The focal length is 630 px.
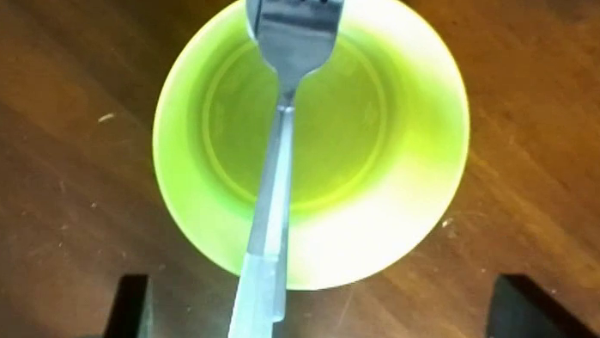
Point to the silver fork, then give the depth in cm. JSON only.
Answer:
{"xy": [300, 32], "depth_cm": 21.8}

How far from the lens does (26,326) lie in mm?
299

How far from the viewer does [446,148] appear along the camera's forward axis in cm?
25.4

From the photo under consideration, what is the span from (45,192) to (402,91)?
0.165m

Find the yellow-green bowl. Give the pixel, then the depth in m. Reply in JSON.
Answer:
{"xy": [424, 127], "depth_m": 0.265}

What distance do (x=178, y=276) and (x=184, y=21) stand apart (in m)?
0.120

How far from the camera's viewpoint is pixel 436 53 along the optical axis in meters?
0.241

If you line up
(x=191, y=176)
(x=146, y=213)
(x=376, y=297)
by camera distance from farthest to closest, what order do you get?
(x=376, y=297) → (x=146, y=213) → (x=191, y=176)

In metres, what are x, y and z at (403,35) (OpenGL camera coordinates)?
(0.038, 0.049, -0.251)

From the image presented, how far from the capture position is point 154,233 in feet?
0.965

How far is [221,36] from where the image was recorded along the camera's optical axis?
0.236m

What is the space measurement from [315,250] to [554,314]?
0.475 ft

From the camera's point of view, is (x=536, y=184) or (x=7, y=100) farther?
(x=536, y=184)

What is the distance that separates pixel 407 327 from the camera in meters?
0.326

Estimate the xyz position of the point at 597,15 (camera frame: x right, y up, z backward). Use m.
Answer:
(0.122, 0.063, -0.293)

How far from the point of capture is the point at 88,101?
0.272 metres

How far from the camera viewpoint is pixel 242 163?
0.944ft

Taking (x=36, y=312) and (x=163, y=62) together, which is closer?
(x=163, y=62)

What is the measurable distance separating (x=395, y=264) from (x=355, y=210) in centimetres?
4.7
